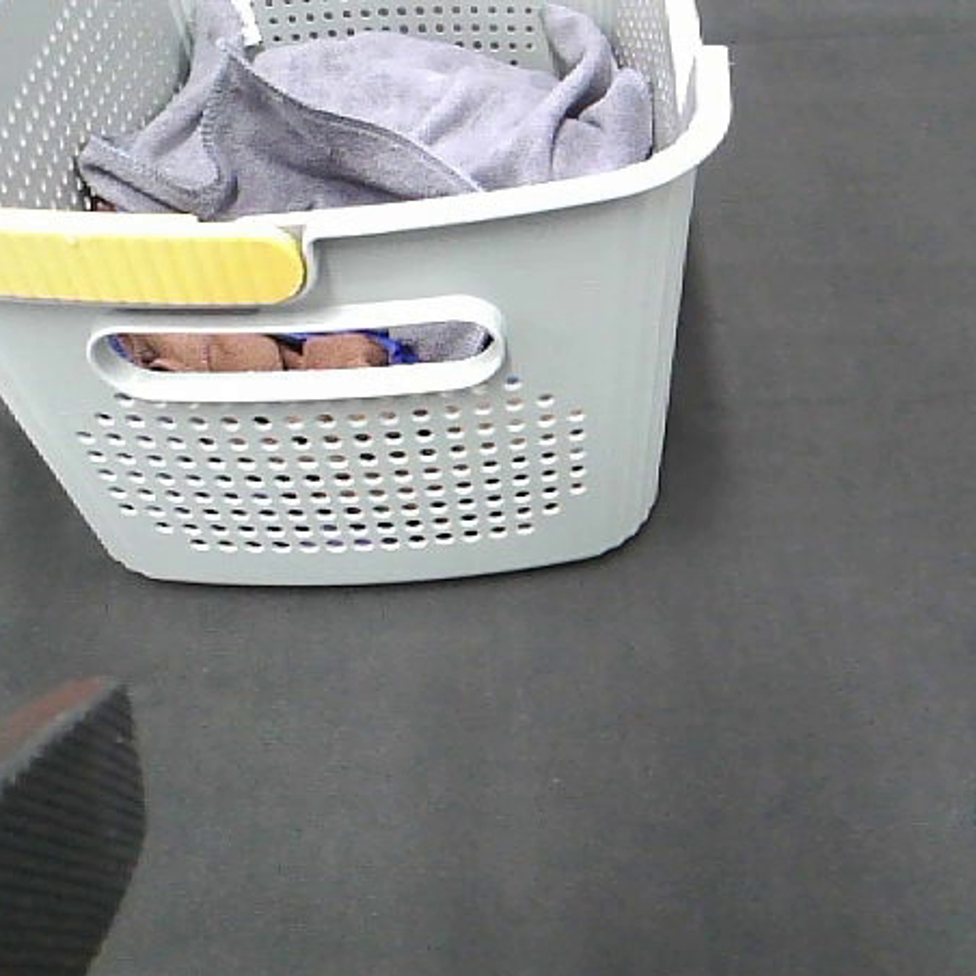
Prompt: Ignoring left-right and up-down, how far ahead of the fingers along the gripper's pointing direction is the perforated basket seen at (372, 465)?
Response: 238 millimeters

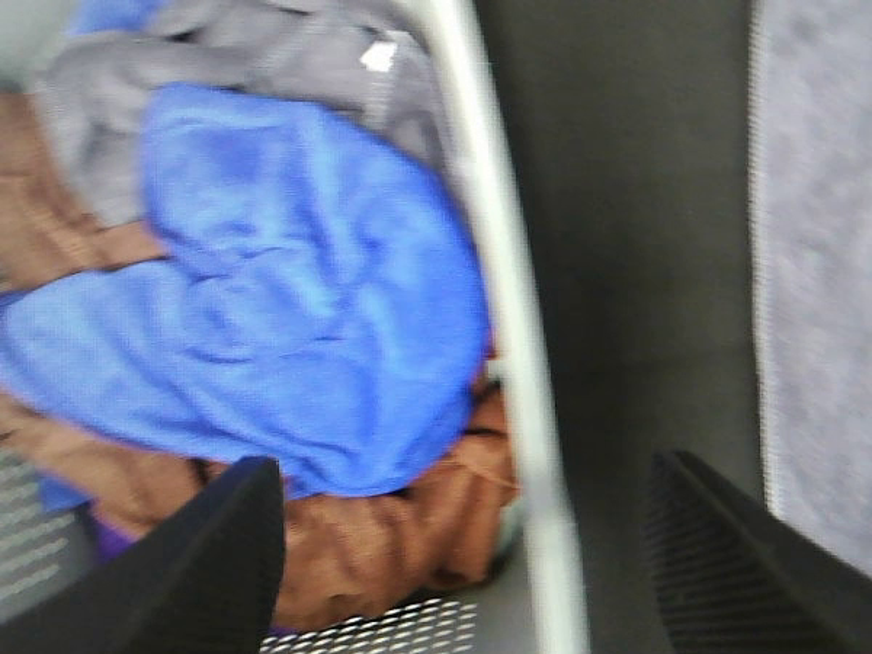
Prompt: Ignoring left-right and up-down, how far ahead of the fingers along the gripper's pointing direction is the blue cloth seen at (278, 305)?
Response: 207 millimeters

